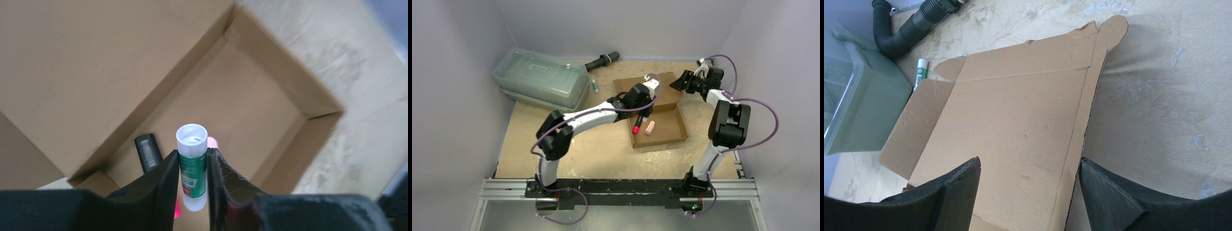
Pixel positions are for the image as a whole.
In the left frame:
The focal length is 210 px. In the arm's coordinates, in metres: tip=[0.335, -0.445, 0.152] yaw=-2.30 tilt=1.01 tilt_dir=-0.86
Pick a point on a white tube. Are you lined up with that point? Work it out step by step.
White tube: at (192, 142)
Where the gripper would land if it went straight down: (196, 151)
Offset right in the image ≈ -0.007 m
Offset up in the image ≈ 0.005 m
Image right, in the arm's axes = (cos(yaw), sin(yaw)) = (cos(-2.30), sin(-2.30)) = (-0.666, -0.746)
Image up, in the arm's axes = (-sin(yaw), cos(yaw)) = (0.746, -0.666)
Move = offset right × image right + offset up × image up = -0.007 × (-0.666, -0.746) + 0.005 × (0.746, -0.666) = (0.008, 0.002) m
Target = tip + move = (0.335, -0.445) + (0.008, 0.002) = (0.343, -0.443) m
Distance to move = √(0.008² + 0.002²) = 0.008 m
Lined up (within 0.02 m)? 0.008 < 0.02, so yes
